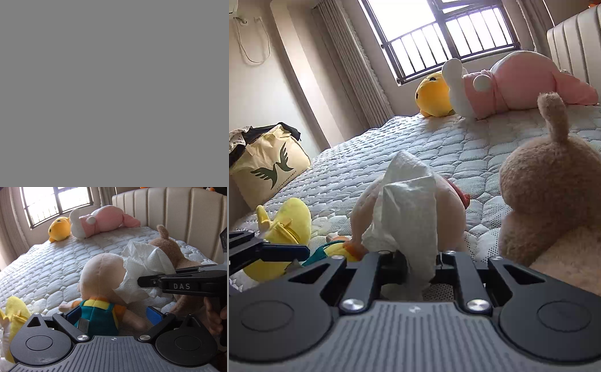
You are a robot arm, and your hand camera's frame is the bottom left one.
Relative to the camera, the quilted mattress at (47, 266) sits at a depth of 499 mm.
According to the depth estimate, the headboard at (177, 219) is 457 mm from the camera.
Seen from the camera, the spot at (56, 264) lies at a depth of 486 mm.
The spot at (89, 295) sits 206 mm from the camera.
